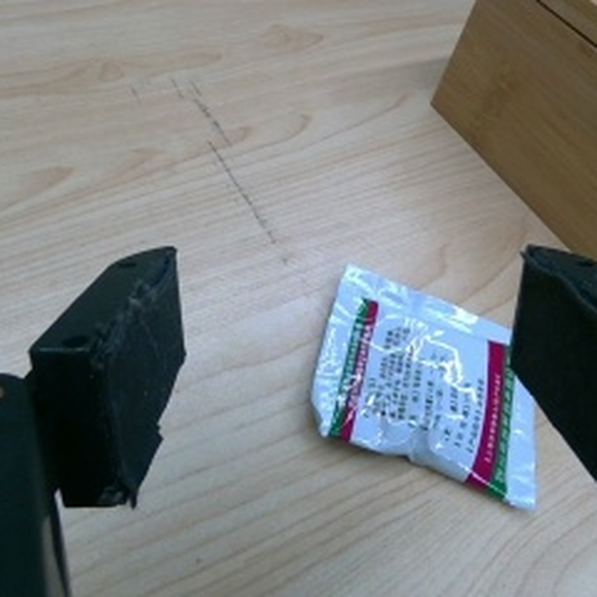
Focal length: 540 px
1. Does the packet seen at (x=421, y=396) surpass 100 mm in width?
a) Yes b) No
b) No
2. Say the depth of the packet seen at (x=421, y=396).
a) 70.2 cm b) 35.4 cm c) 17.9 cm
c) 17.9 cm
